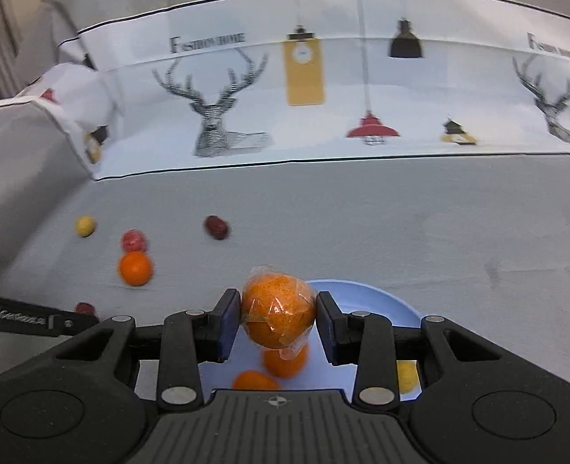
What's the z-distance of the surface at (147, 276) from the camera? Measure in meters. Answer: 0.328 meters
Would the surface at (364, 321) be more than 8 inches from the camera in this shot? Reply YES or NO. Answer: NO
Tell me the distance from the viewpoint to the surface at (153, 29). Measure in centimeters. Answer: 45.5 centimeters
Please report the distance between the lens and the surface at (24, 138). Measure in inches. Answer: 13.4 inches
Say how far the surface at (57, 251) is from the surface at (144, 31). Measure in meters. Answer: 0.380 meters
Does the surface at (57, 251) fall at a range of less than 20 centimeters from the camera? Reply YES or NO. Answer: NO
